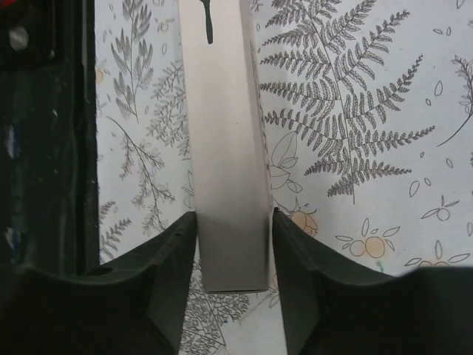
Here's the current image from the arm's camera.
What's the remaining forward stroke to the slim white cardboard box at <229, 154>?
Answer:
0.6 inches ahead.
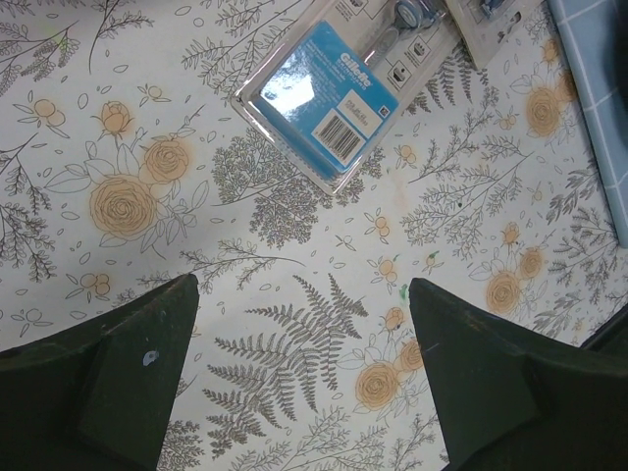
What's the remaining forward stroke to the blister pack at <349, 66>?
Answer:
7.1 inches ahead.
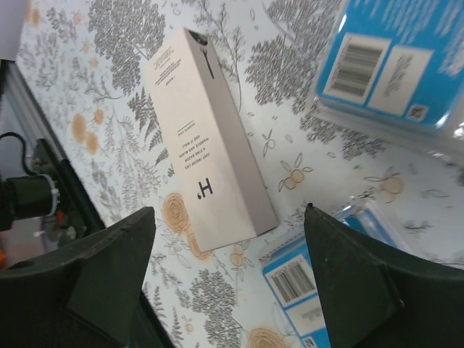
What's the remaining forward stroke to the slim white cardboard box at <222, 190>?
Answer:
1.6 inches ahead.
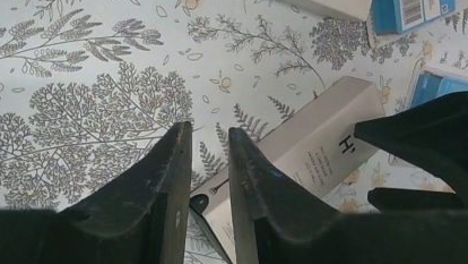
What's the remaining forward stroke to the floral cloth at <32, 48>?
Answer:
3.8 inches ahead.
